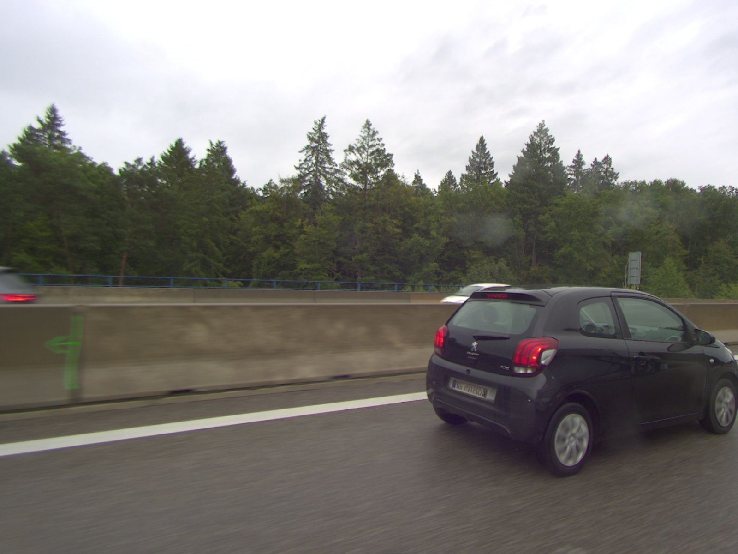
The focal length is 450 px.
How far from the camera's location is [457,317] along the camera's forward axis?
304cm

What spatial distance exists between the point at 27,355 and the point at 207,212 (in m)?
43.9

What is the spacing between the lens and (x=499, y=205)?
67.8 m

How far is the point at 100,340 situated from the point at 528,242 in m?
78.6

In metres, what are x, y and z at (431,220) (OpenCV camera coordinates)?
(7.73, -6.68, 55.54)

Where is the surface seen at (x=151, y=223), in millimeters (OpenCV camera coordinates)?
(-18126, -4286, 39689)

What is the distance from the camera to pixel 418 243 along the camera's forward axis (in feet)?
182

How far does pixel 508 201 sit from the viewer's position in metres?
78.5

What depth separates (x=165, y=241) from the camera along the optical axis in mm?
46365

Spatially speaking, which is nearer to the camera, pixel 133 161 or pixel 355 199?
pixel 133 161

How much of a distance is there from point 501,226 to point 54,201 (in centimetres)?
5367

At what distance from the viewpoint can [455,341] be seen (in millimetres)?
3135

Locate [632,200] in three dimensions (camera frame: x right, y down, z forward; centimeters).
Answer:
(4583, -1286, 7588)

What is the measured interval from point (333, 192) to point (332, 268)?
61.9 ft

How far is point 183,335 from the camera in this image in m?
5.61

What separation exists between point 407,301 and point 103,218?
27.3 m

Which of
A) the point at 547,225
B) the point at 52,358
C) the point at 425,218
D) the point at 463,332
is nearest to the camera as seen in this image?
the point at 463,332

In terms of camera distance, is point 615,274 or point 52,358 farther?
point 615,274

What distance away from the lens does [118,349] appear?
17.5 feet

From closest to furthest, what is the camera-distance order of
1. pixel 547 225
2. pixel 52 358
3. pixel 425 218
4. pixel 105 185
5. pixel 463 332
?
pixel 463 332 < pixel 52 358 < pixel 105 185 < pixel 425 218 < pixel 547 225

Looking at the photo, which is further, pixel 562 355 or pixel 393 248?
pixel 393 248

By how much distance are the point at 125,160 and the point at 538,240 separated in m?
61.2

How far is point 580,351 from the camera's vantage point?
351cm
